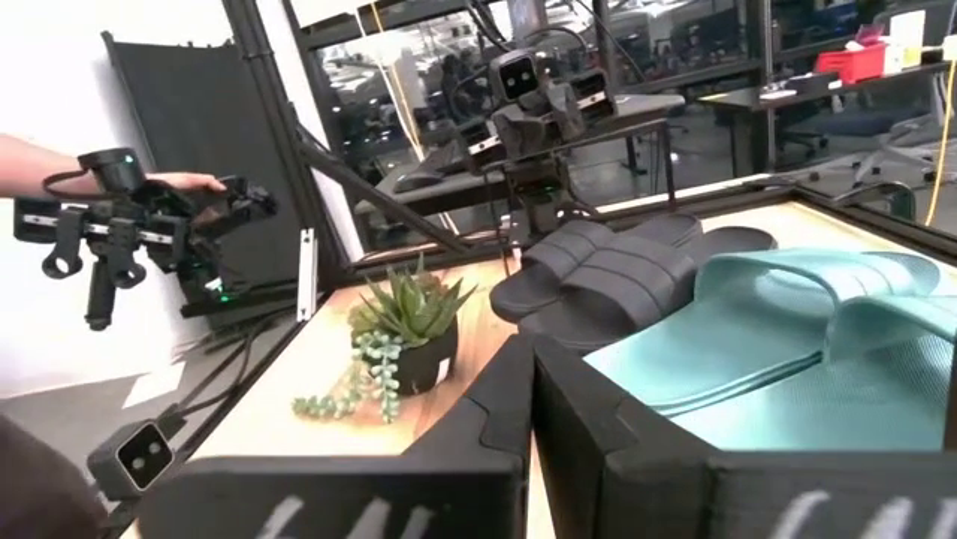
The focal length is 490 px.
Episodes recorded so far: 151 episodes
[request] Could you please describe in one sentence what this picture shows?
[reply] A dark gripper reaches over a light wooden table holding a potted succulent and two pairs of slide sandals, with robot arms and an office area behind.
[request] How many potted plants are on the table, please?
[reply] One potted plant
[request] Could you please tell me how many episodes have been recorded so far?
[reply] So far, 151 episodes have been recorded.
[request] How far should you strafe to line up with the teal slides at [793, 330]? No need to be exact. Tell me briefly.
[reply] Just about 18 centimetres right.
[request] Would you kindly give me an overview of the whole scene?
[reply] A wooden tabletop with a dark frame holds a succulent in a dark pot, a pair of dark slides and a pair of teal slides. Black robotic equipment stands at the far side of the table, and a person's arm reaches in from the left beside more equipment. Behind the table, desks and chairs can be seen in a workspace with large windows or glass panels.
